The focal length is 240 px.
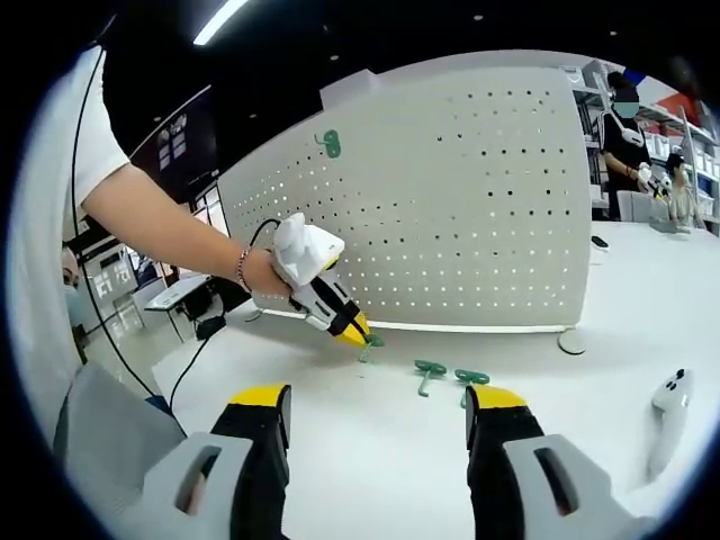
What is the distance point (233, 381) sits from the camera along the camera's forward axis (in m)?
0.330

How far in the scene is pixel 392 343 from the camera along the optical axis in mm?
369

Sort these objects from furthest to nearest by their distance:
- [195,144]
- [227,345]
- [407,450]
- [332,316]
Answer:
[195,144] > [227,345] > [332,316] > [407,450]

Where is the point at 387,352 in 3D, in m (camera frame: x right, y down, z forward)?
(0.021, 0.117, 0.349)

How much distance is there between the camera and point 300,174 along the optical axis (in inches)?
14.31

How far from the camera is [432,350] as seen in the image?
331 mm

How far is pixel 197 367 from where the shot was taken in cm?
38.0

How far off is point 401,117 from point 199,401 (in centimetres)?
53.7

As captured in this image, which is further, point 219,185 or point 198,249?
point 219,185

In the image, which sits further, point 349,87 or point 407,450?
point 349,87

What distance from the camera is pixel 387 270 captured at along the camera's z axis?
0.368 metres

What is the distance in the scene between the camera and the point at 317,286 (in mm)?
324

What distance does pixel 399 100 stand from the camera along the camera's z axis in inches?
9.83

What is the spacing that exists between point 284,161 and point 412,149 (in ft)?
0.760

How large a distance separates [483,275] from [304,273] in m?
0.233

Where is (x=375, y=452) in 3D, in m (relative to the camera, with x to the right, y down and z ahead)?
(0.002, 0.179, 0.193)

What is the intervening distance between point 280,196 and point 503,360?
45.3 centimetres

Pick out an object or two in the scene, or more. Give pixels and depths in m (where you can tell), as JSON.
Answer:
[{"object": "white pegboard", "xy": [450, 191], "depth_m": 0.278}, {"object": "dark wall panel", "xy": [174, 141]}]
